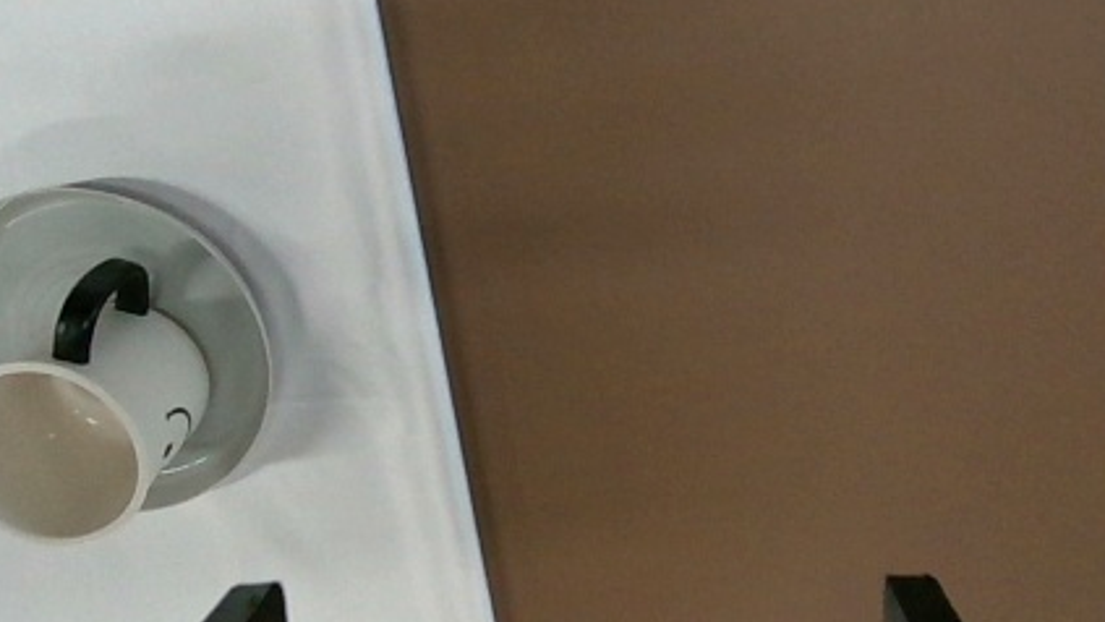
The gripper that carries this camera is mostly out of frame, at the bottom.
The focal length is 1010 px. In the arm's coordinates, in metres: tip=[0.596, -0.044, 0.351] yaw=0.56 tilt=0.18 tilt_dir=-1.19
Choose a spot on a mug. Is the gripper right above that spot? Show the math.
Mug: pixel (58, 445)
Where the gripper would land: (648, 140)
Gap right in the picture ~ -0.289 m
Gap up in the picture ~ -0.136 m
Picture right, in the arm's axes = (cos(yaw), sin(yaw)) = (cos(0.56), sin(0.56)) = (0.847, 0.531)
Picture up, in the arm's axes = (-sin(yaw), cos(yaw)) = (-0.531, 0.847)
Move = gap right * picture right + gap up * picture up = -0.289 * (0.847, 0.531) + (-0.136) * (-0.531, 0.847) = (-0.173, -0.269) m
Goal = tip + move = (0.596, -0.044) + (-0.173, -0.269) = (0.423, -0.313) m
Length of the move = sqrt((-0.173)**2 + (-0.269)**2) = 0.320 m
Lined up (within 0.02 m)? 0.320 >= 0.02, so no
